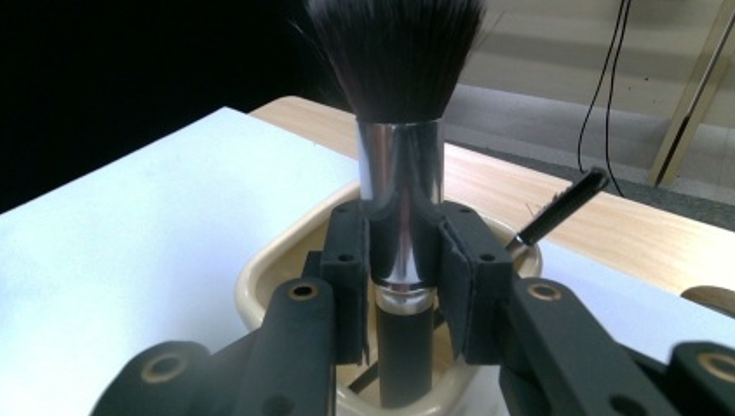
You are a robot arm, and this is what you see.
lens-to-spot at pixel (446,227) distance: 9.1 centimetres.
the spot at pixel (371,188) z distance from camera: 8.5 centimetres.
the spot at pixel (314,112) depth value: 52.0 centimetres.
